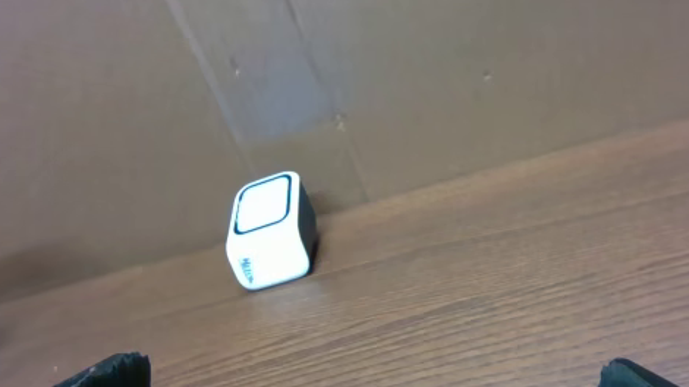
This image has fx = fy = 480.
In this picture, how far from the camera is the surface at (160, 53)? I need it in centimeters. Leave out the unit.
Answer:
62.9
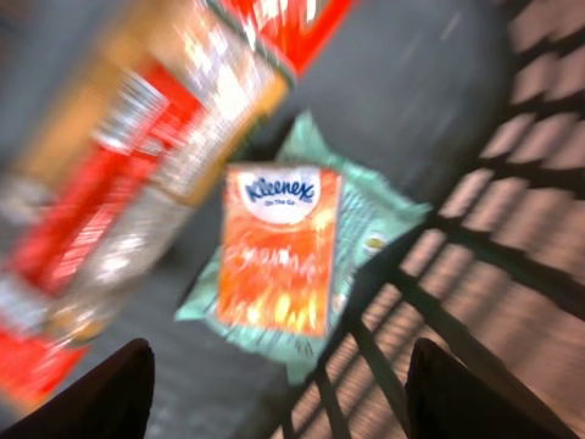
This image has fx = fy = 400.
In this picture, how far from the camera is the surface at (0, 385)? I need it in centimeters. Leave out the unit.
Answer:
20.8
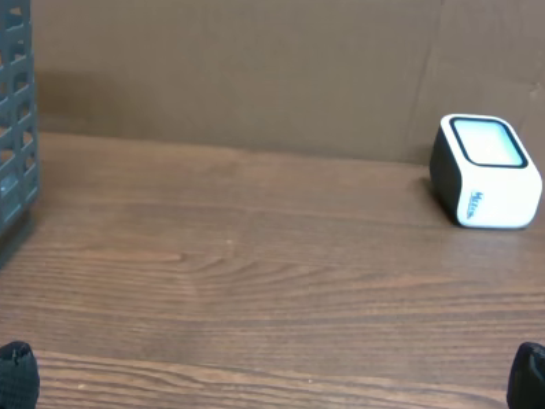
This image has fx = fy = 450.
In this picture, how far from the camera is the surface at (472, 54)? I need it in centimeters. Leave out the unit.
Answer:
55.9
